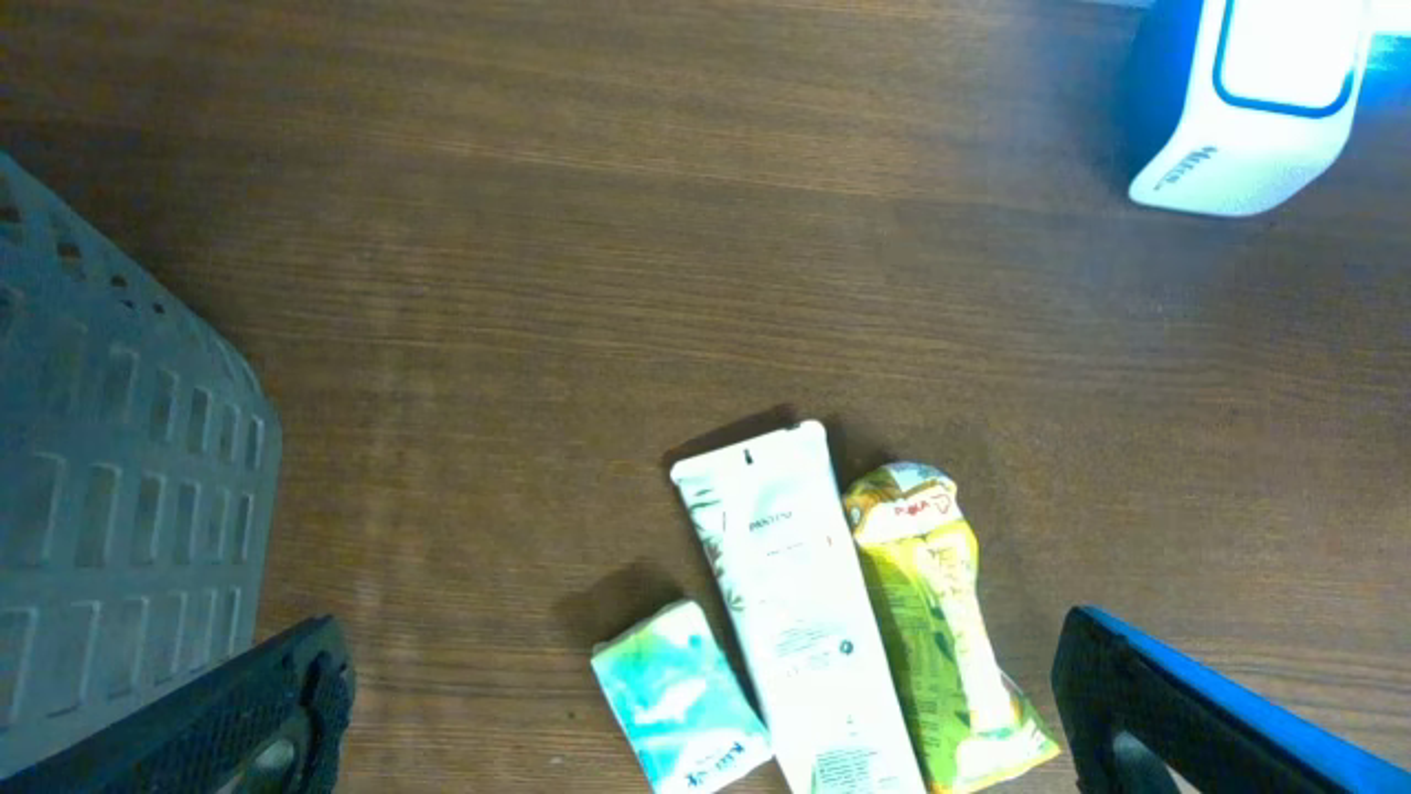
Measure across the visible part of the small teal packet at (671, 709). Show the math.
Real size ~ 5.1 cm
Edges: (626, 734), (733, 677)
Apparent size = sqrt((733 - 626)**2 + (734 - 677)**2) = 121 px
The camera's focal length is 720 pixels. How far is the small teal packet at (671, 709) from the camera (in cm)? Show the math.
Distance from the camera = focal length * real size / apparent size = 720 * 5.1 / 121 = 30.3 cm
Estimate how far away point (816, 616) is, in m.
0.317
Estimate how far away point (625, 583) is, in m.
0.341
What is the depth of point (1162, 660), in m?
0.078
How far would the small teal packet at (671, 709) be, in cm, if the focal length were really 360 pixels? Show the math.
Distance from the camera = focal length * real size / apparent size = 360 * 5.1 / 121 = 15.2 cm
